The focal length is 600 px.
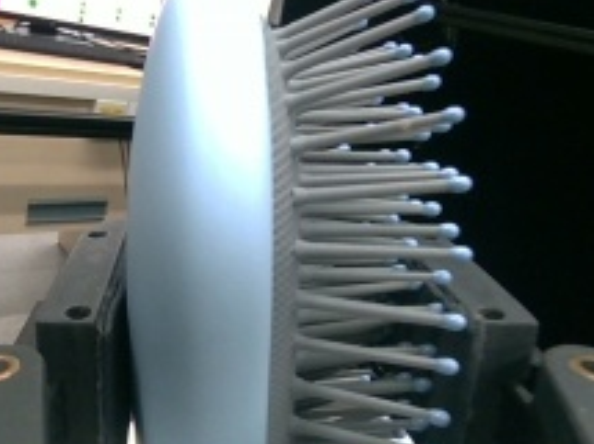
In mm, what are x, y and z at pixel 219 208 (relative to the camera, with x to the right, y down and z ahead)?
(-10, -2, 72)

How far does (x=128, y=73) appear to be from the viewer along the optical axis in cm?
143.6

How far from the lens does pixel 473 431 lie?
0.284 feet

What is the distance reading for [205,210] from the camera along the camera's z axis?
72 millimetres

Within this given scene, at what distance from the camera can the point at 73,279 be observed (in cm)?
8.7

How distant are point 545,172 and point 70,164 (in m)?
1.02

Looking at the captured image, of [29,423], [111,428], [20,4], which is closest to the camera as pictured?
[29,423]

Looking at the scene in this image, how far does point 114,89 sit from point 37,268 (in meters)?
0.84

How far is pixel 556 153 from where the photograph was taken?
121.9 centimetres

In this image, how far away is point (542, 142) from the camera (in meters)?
1.24

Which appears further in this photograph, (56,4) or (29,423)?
(56,4)

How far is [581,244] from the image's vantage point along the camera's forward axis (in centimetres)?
119.5

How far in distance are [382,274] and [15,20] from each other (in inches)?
65.22

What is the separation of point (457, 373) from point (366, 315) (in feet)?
0.05

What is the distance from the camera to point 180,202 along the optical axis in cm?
7.2

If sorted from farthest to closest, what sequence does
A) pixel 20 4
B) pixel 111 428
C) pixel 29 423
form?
pixel 20 4 > pixel 111 428 > pixel 29 423

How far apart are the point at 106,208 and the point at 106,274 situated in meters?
1.50

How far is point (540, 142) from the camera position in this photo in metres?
1.25

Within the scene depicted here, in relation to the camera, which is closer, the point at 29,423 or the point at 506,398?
the point at 29,423

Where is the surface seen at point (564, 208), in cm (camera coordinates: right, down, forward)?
(48.9, -2.5, 121.5)

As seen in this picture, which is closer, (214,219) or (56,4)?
(214,219)

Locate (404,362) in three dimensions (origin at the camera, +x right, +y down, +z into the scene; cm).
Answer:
(1.4, 1.9, 8.6)

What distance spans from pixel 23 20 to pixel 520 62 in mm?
1179
